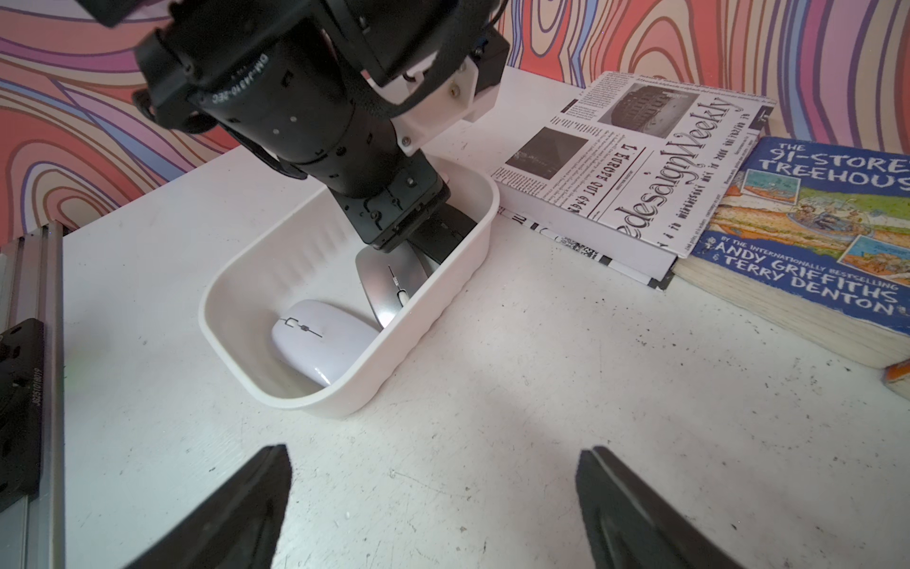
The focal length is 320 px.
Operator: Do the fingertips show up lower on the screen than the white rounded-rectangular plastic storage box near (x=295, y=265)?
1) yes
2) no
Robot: 1)
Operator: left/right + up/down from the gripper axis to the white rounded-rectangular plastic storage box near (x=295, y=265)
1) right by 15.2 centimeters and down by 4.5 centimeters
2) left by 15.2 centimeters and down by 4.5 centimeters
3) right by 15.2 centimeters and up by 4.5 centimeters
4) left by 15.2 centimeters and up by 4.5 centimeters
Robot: 2)
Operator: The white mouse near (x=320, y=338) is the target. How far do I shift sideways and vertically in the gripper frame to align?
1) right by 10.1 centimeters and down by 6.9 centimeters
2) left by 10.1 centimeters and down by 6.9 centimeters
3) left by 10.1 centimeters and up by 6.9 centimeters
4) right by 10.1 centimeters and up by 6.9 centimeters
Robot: 2)
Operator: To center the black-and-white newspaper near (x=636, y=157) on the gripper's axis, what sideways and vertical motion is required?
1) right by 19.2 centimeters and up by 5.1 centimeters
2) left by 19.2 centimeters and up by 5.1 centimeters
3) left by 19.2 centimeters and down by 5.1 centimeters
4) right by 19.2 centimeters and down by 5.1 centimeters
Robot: 1)
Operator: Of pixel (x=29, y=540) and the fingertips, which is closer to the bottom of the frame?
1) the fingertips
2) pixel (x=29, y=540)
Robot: 2)
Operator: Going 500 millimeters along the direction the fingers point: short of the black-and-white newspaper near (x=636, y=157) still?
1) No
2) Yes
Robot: 1)
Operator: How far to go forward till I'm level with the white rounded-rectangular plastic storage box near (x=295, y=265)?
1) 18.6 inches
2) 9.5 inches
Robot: 2)
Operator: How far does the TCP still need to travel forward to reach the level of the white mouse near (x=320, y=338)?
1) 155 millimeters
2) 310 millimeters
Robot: 1)
